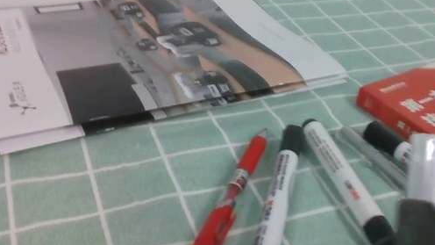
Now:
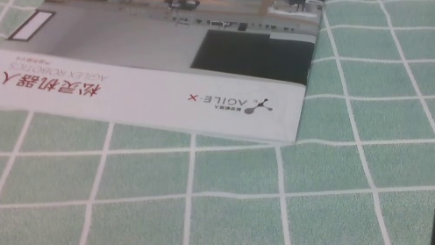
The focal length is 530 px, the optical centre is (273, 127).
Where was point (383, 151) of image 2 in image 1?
out of view
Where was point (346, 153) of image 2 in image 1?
out of view
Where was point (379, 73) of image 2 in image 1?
out of view
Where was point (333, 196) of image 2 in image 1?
out of view
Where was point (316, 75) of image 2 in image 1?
out of view
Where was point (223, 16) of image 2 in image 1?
out of view
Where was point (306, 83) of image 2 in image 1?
out of view
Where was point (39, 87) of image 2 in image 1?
out of view
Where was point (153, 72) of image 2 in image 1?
out of view
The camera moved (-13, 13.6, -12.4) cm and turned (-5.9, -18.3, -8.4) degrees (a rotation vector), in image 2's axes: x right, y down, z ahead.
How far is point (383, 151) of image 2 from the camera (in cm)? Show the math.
Match in image 1: out of view, so can't triangulate
Estimated depth ≈ 30.3 cm
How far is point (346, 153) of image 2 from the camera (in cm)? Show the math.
Match in image 1: out of view, so can't triangulate
Estimated depth ≈ 30.1 cm
